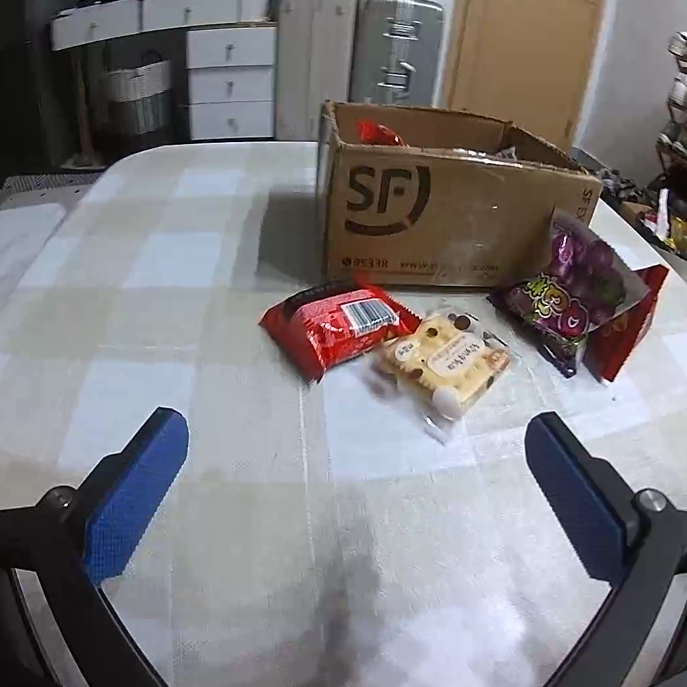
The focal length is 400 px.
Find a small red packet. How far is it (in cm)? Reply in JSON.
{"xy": [325, 326], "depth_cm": 27.3}
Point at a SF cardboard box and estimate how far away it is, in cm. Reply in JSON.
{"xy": [427, 213], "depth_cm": 31.2}
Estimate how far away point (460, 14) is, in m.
2.023
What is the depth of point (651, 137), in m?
1.905
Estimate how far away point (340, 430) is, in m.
0.246
